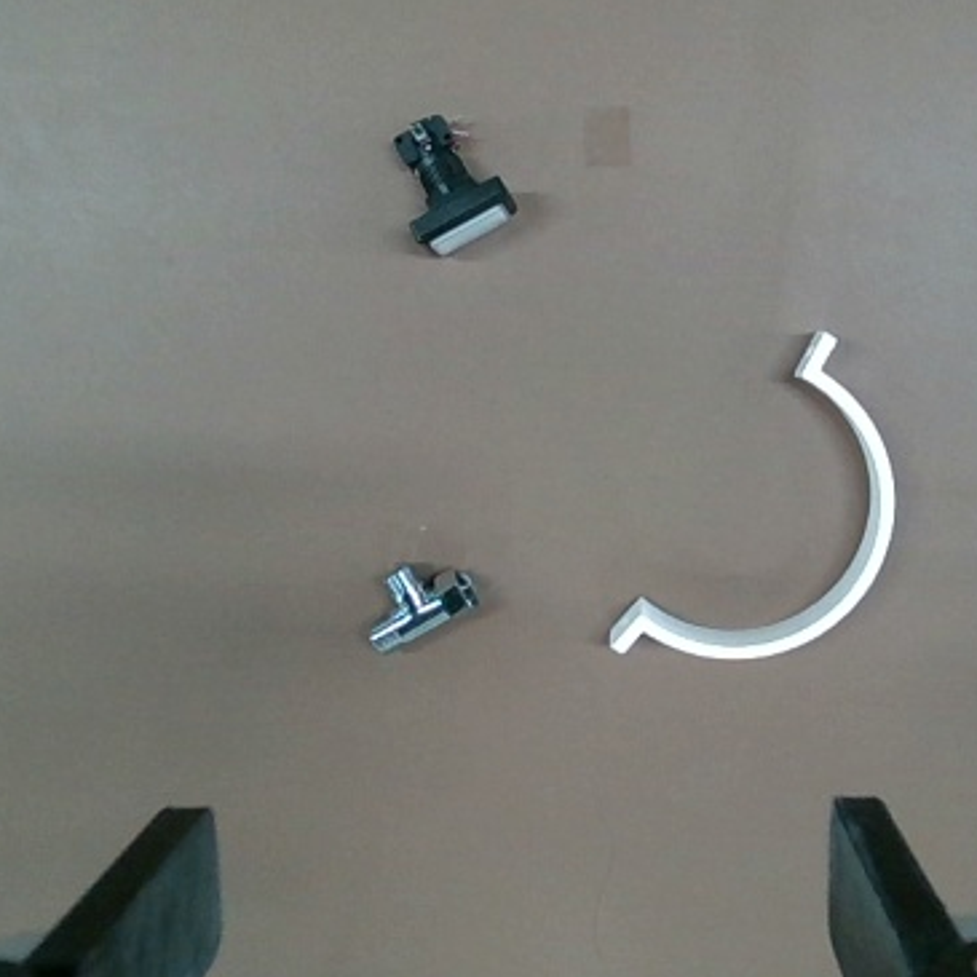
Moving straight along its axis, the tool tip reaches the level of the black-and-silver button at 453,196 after 35.4 centimeters.
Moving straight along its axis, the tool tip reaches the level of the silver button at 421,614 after 36.5 centimeters.
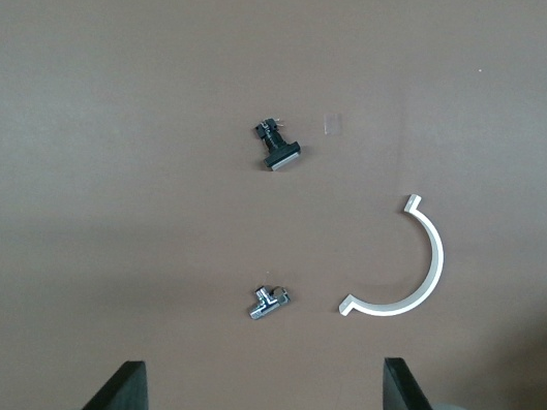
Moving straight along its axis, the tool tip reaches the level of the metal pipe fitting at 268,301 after 38.0 centimeters.
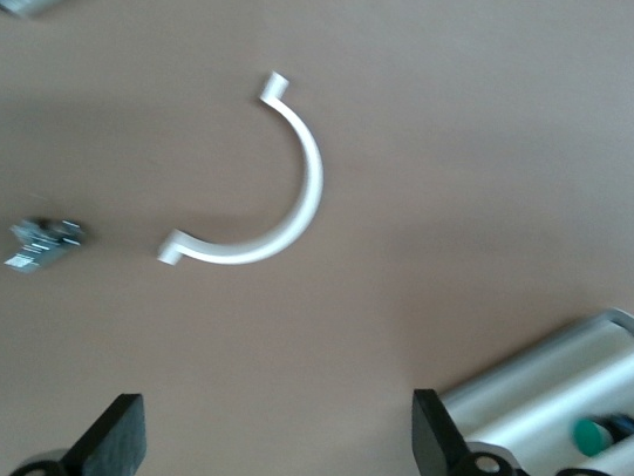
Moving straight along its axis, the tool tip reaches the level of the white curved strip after 26.6 centimeters.
